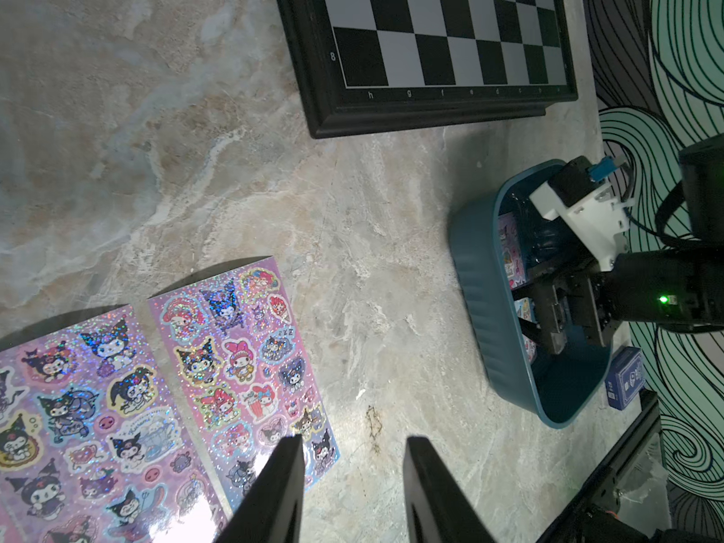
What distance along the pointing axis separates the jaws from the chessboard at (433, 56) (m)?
0.258 metres
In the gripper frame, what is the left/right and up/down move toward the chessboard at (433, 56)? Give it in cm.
Right: 7.0 centimetres, up: 12.9 centimetres
